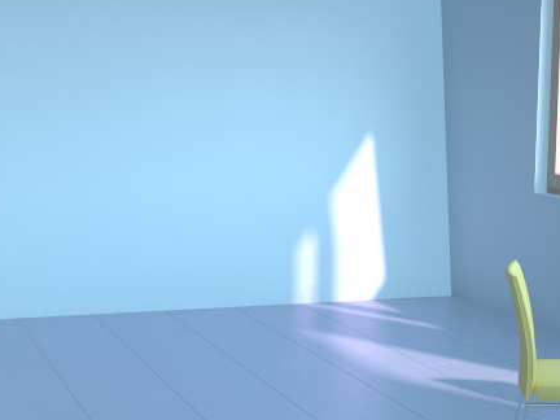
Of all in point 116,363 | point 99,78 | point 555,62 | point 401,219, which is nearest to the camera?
point 116,363

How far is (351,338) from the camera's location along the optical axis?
5.74 metres

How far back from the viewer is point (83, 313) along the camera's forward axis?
6359 millimetres

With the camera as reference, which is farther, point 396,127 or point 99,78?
point 396,127

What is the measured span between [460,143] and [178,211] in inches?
67.8

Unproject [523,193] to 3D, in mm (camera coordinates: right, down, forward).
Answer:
(1319, -89, 6157)

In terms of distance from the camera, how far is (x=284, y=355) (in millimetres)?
5383

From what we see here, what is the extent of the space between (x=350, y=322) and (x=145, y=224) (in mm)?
1242

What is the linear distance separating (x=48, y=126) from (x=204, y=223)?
3.20 feet

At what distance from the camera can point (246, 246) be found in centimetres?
658

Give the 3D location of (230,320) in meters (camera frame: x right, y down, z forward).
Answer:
(-0.26, 0.59, 6.20)

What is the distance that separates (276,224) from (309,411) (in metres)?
2.28

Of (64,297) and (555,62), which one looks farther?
(64,297)

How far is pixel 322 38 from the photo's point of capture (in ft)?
22.1

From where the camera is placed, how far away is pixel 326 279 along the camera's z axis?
6732mm

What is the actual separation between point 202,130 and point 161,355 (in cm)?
157

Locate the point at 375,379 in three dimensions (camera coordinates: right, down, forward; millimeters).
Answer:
(410, 730, 4937)

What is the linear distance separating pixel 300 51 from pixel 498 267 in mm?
1693

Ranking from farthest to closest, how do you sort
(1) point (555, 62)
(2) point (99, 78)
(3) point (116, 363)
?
(2) point (99, 78) > (1) point (555, 62) > (3) point (116, 363)

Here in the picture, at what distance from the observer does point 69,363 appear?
5.25 meters

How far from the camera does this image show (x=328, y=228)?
6.72m

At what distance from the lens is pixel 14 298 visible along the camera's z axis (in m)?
6.25

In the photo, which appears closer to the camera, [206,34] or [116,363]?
[116,363]
